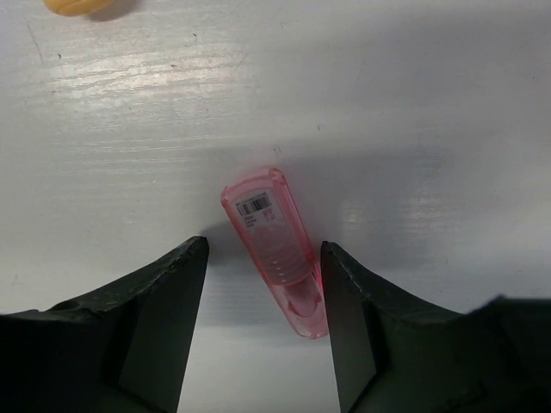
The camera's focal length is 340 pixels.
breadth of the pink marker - 25 mm
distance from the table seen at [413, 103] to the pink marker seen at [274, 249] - 79 mm
